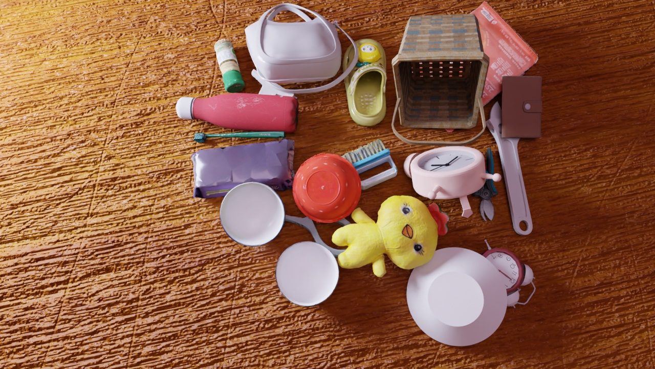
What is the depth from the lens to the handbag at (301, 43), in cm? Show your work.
Edge pixels: (247, 46), (357, 46)
Actual size across the line of sight ≈ 22.7 cm
Size in pixels = 357 - 247 = 110 px
Focal length ≈ 470 px
Distance = focal length · actual size / size in pixels = 470 · 22.7 / 110 = 97.0 cm
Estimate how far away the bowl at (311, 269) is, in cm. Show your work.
Edge pixels: (307, 241), (307, 306)
Actual size across the line of sight ≈ 11.8 cm
Size in pixels = 306 - 241 = 65 px
Distance = focal length · actual size / size in pixels = 470 · 11.8 / 65 = 85.3 cm
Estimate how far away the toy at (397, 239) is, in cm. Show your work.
Edge pixels: (334, 244), (444, 213)
Actual size across the line of sight ≈ 20.8 cm
Size in pixels = √((444 - 334)² + (244 - 213)²) = 114 px
Distance = focal length · actual size / size in pixels = 470 · 20.8 / 114 = 85.8 cm
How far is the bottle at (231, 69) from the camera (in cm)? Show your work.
Edge pixels: (222, 39), (236, 92)
Actual size across the line of sight ≈ 11.4 cm
Size in pixels = √((236 - 222)² + (92 - 39)²) = 55 px
Distance = focal length · actual size / size in pixels = 470 · 11.4 / 55 = 97.4 cm
